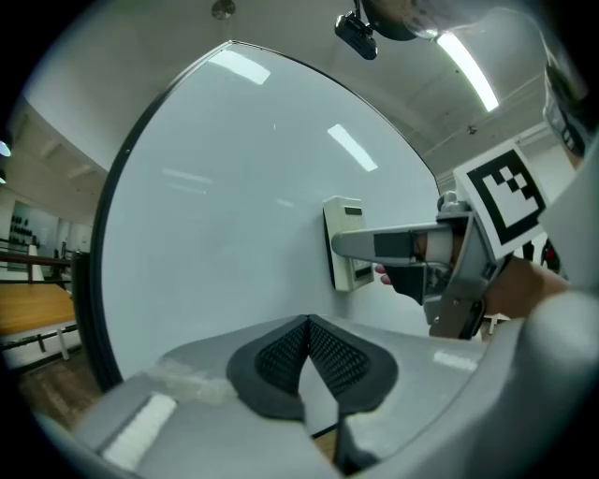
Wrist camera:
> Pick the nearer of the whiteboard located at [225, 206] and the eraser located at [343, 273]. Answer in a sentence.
Of the eraser located at [343, 273] and the whiteboard located at [225, 206], the one nearer the lens is the whiteboard.
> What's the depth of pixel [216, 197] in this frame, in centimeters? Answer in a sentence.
In camera coordinates, pixel [216, 197] has a depth of 15.1 cm.
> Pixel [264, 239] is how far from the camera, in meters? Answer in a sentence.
Seen from the camera, pixel [264, 239] lies at a depth of 0.169 m.
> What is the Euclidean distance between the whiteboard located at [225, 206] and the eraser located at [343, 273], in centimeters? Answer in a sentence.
As the crow flies, the whiteboard located at [225, 206] to the eraser located at [343, 273] is 17.7 cm.
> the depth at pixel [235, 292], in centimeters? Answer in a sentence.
Pixel [235, 292] lies at roughly 14.5 cm from the camera.
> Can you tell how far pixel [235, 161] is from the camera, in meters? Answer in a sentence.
Pixel [235, 161] sits 0.167 m from the camera.
